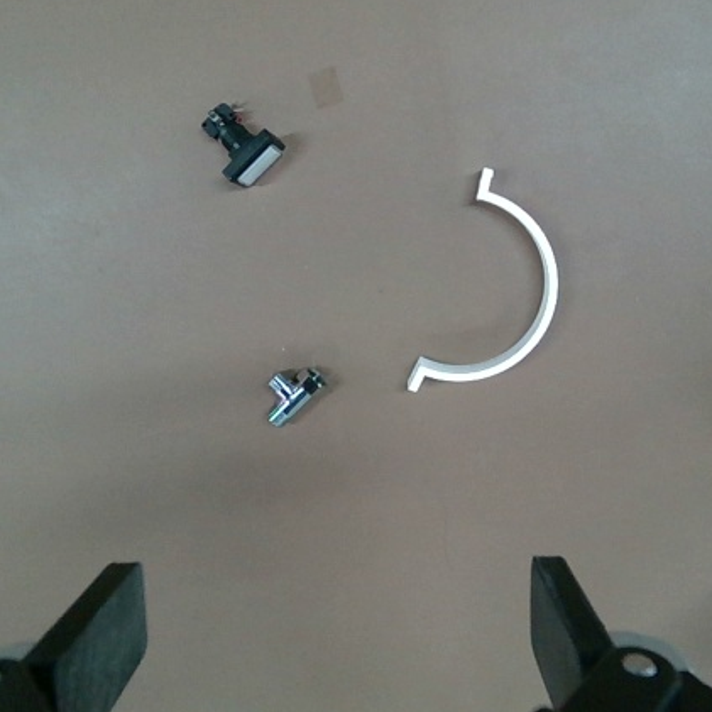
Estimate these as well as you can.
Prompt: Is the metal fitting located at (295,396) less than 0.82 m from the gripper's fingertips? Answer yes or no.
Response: yes

